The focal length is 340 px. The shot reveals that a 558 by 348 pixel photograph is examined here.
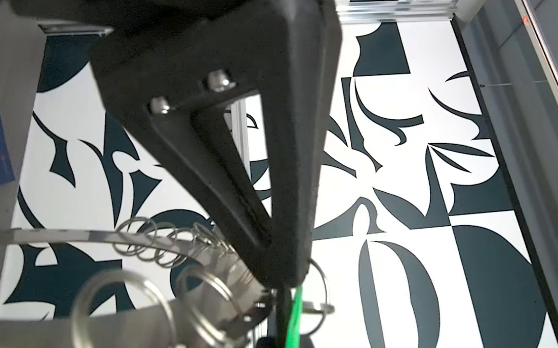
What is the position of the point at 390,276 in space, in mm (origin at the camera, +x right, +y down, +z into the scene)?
(203, 176, 628)

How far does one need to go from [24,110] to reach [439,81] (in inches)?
34.10

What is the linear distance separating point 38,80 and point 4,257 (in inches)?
13.68

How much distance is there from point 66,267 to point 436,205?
69.6 cm

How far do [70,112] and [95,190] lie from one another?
0.568ft

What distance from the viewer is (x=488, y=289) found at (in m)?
0.62

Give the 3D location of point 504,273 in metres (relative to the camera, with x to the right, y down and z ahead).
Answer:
(0.419, 0.173, 0.636)

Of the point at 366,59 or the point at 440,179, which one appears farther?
the point at 366,59

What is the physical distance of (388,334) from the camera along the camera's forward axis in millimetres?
597

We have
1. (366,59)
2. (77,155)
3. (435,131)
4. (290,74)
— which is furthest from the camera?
(366,59)

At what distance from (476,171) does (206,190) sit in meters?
0.73

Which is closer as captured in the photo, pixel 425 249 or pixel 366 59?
pixel 425 249

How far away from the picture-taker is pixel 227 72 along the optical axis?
0.284 feet

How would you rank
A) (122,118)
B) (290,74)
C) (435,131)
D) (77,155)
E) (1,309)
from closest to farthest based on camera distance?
(290,74)
(122,118)
(1,309)
(77,155)
(435,131)

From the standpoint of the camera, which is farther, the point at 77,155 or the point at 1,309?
the point at 77,155

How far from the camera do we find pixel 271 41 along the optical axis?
0.08 meters

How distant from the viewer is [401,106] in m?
0.74

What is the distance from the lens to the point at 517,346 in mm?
595

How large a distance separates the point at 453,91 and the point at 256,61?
812mm

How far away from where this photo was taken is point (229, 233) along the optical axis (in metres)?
0.11

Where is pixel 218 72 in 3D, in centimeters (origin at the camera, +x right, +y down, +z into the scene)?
(-1.5, -2.4, 8.7)

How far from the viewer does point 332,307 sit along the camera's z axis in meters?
0.60

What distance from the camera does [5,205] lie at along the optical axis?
0.59 metres
